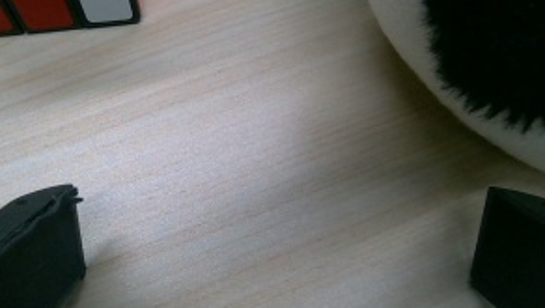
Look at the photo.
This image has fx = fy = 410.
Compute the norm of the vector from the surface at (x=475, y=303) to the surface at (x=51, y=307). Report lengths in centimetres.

About 9.2 centimetres, straight-line.

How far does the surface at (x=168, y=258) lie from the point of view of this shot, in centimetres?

Close to 9.5 centimetres.

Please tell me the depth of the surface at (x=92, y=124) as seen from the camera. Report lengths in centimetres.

The depth is 11.2 centimetres.

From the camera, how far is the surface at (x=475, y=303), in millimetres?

Somewhere near 95 millimetres.

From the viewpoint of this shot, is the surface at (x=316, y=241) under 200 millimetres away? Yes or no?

yes

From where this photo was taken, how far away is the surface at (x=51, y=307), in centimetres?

Somewhere near 7.0 centimetres.

